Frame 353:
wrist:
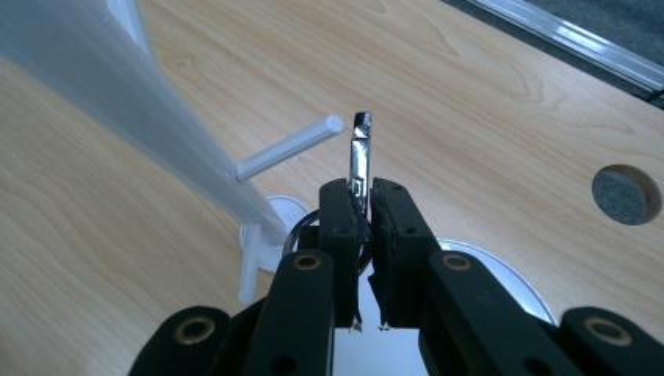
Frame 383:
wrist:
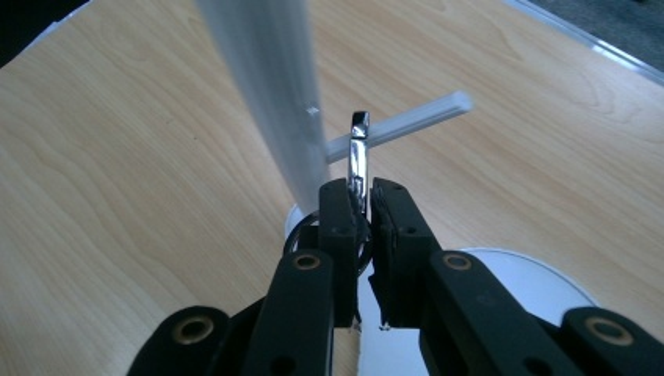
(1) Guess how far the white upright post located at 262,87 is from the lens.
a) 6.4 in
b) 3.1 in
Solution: b
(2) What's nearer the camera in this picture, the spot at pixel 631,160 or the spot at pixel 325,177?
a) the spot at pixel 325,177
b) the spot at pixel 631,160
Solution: a
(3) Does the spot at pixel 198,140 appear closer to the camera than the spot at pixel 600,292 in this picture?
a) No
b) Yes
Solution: a
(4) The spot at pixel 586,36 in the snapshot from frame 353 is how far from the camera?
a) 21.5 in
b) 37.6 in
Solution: b
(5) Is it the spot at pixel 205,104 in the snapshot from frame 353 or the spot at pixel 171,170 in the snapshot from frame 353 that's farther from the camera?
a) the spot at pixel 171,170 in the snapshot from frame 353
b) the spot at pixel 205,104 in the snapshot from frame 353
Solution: b
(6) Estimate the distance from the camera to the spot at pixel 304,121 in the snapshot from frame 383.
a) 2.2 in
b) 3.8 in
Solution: b
